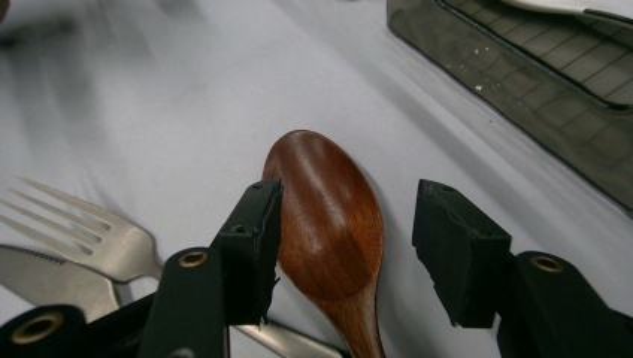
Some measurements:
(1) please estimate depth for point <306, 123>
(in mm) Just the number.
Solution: 152
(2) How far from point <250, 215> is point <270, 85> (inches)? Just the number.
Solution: 4.4
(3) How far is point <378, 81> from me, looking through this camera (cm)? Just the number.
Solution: 15.7
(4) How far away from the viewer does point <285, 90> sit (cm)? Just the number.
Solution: 16.5
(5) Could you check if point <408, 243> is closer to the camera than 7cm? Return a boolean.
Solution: false
